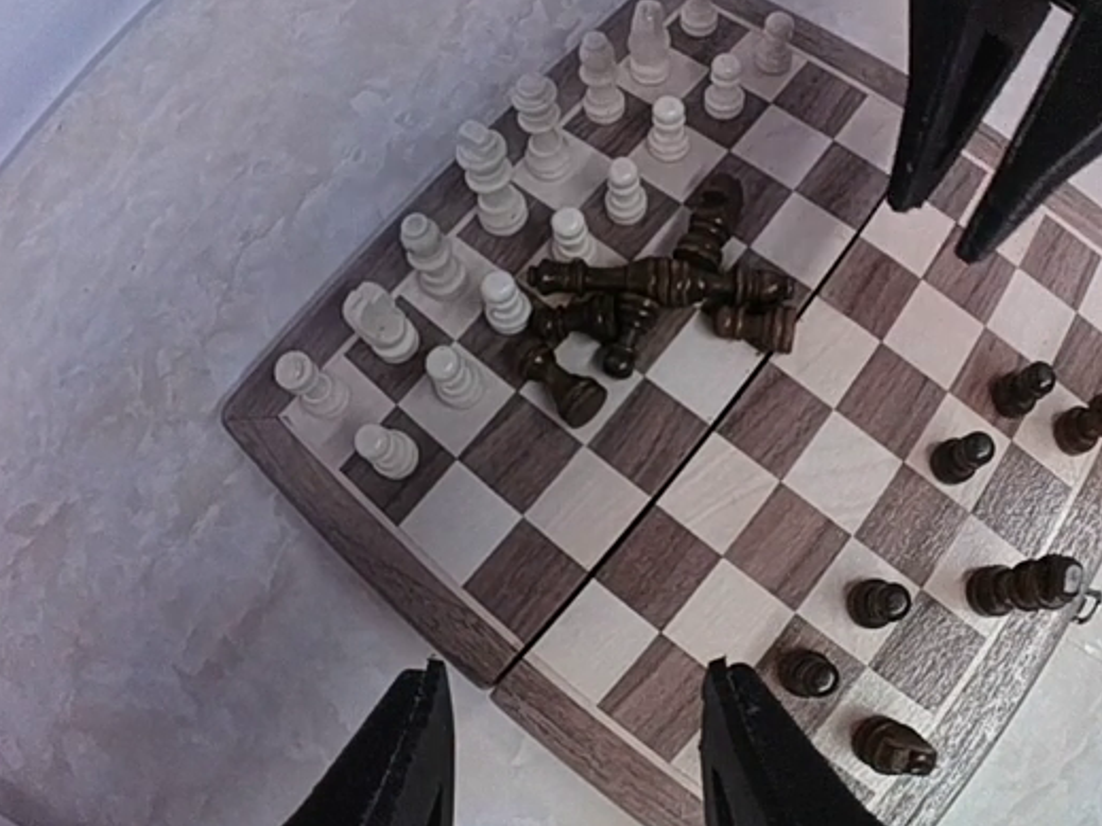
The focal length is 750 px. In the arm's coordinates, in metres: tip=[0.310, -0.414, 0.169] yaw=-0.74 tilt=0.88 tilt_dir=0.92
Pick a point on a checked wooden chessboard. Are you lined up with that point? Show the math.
Checked wooden chessboard: at (686, 529)
Spot straight below the gripper: (621, 665)
Gap right in the picture ≈ 0.022 m
Gap up in the picture ≈ 0.041 m
Picture right, in the arm's axes = (cos(yaw), sin(yaw)) = (cos(-0.74), sin(-0.74)) = (0.738, -0.674)
Picture up, in the arm's axes = (-sin(yaw), cos(yaw)) = (0.674, 0.738)
Move = gap right × picture right + gap up × picture up = 0.022 × (0.738, -0.674) + 0.041 × (0.674, 0.738) = (0.044, 0.015) m
Goal = tip + move = (0.310, -0.414) + (0.044, 0.015) = (0.354, -0.399) m
Length of the move = √(0.044² + 0.015²) = 0.046 m
Lined up (within 0.02 m)? 0.046 ≥ 0.02, so no
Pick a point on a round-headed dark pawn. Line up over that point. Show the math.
Round-headed dark pawn: at (960, 455)
Spot straight below the gripper: (621, 665)
Gap right in the picture ≈ 0.109 m
Gap up in the picture ≈ 0.055 m
Picture right, in the arm's axes = (cos(yaw), sin(yaw)) = (cos(-0.74), sin(-0.74)) = (0.738, -0.674)
Picture up, in the arm's axes = (-sin(yaw), cos(yaw)) = (0.674, 0.738)
Move = gap right × picture right + gap up × picture up = 0.109 × (0.738, -0.674) + 0.055 × (0.674, 0.738) = (0.118, -0.033) m
Goal = tip + move = (0.310, -0.414) + (0.118, -0.033) = (0.428, -0.447) m
Length of the move = √(0.118² + (-0.033)²) = 0.123 m
Lined up to begin with (within 0.02 m)? 0.123 ≥ 0.02, so no
